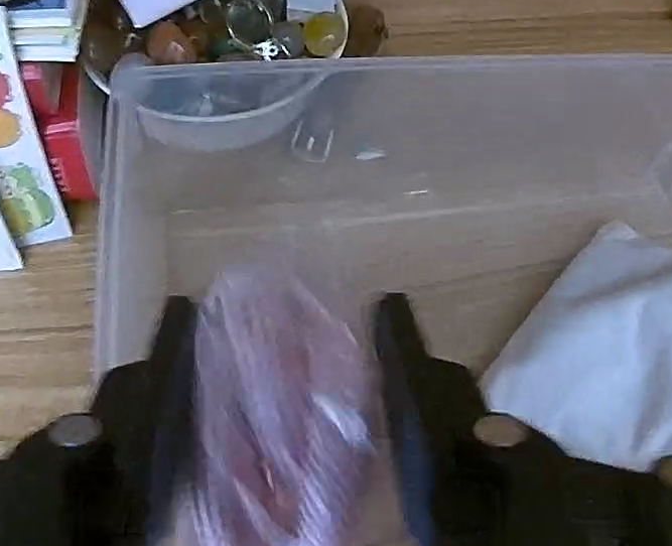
Input: Which sits in front relative to the camera, the spot at pixel x=24, y=53 or the spot at pixel x=316, y=478?
Output: the spot at pixel x=316, y=478
Input: Which sits in front relative to the camera, the spot at pixel x=415, y=102 or the spot at pixel x=539, y=277?
Output: the spot at pixel x=415, y=102
Input: Which sits in front relative to the camera, the spot at pixel x=542, y=2 or the spot at pixel x=483, y=143?
Output: the spot at pixel x=483, y=143
Input: What's the camera's distance to the spot at pixel x=560, y=232?
Output: approximately 25.8 cm
